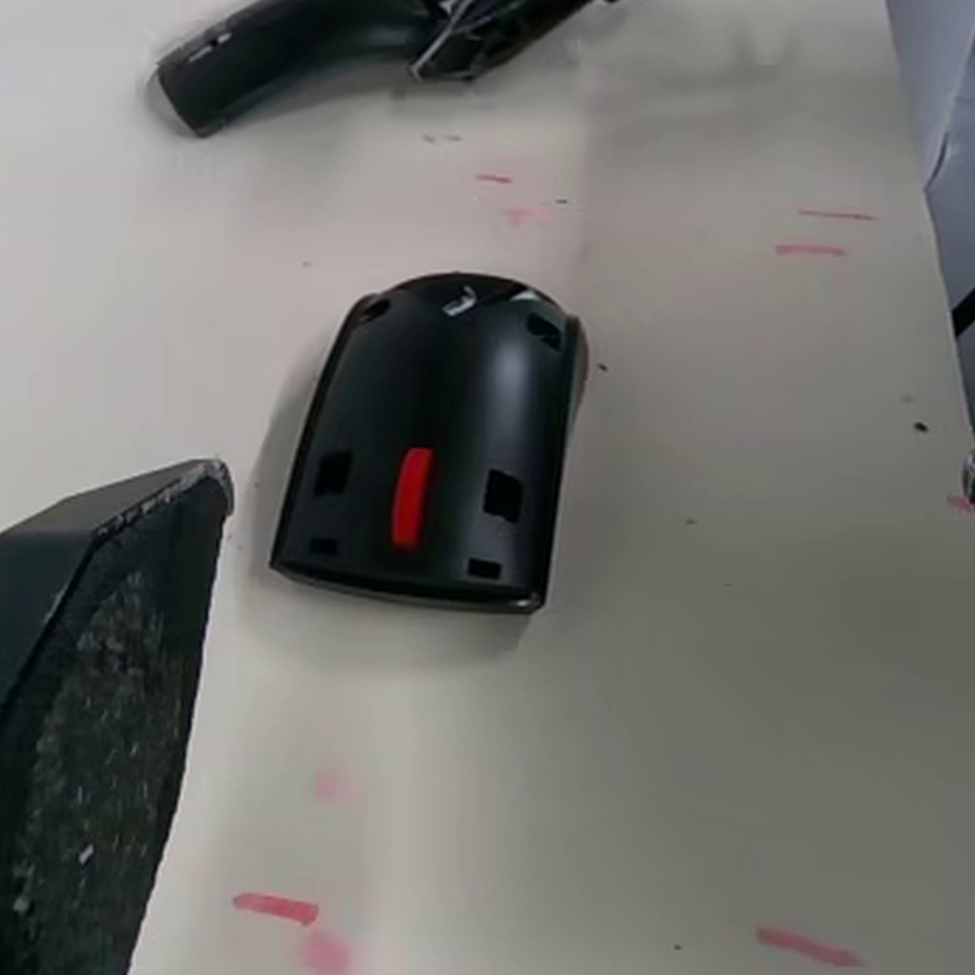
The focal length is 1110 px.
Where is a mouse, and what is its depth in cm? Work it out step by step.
Pixel: (435, 429)
Edge pixels: (307, 413), (565, 459)
Size in pixels = √((565 − 307)² + (459 − 413)²) = 262 px
Real size ≈ 6.0 cm
Distance = focal length × real size / size in pixels = 1110 × 6.0 / 262 = 25.4 cm
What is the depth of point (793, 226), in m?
0.336
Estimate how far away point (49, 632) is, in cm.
6.5
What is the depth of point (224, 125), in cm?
37.1
